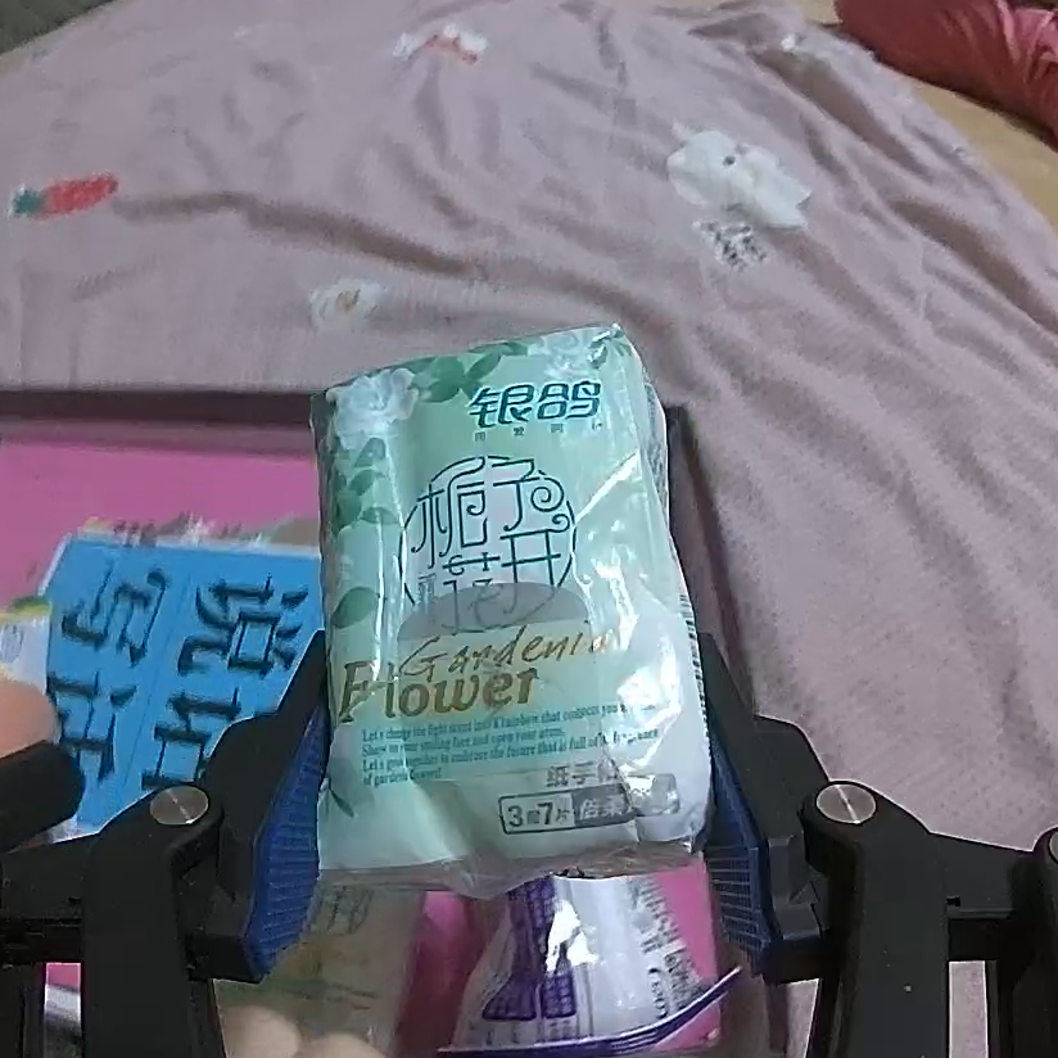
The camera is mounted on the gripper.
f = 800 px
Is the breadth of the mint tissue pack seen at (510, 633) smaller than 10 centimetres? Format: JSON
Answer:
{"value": true}
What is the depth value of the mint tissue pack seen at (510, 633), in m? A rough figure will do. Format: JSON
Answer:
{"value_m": 0.09}
